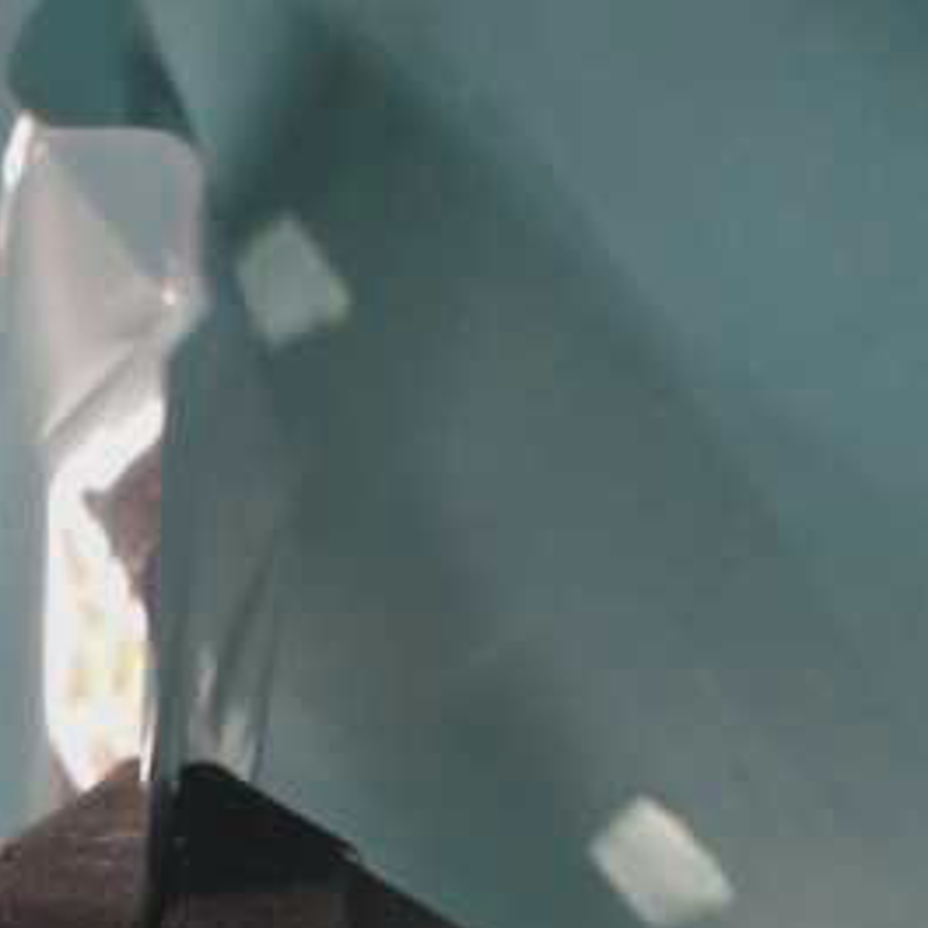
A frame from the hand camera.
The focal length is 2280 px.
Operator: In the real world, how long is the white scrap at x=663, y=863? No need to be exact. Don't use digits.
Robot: two centimetres
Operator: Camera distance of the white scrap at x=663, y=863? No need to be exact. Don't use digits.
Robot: twenty-nine centimetres
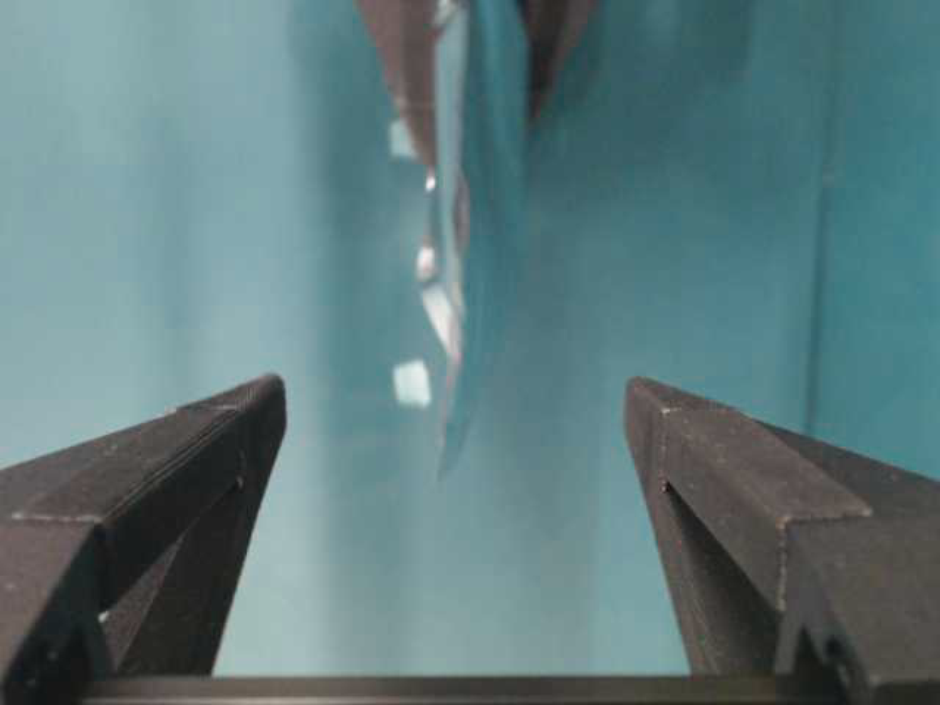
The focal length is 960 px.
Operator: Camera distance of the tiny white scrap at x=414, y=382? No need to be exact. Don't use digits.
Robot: thirty-six centimetres
